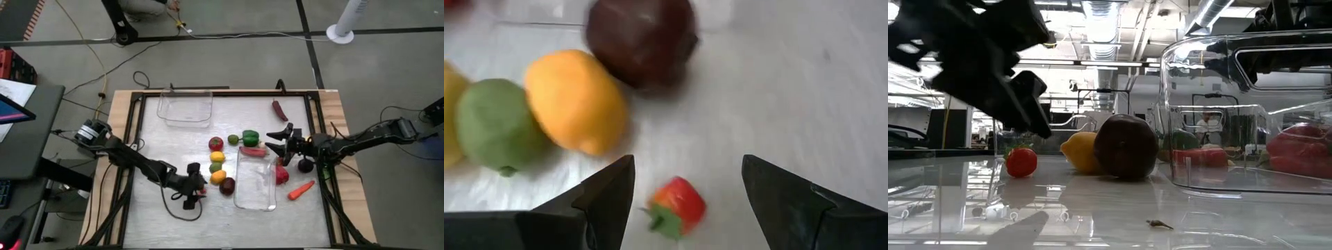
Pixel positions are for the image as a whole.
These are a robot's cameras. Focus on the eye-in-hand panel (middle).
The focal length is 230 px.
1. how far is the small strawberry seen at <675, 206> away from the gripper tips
I'd put it at 2.9 cm.
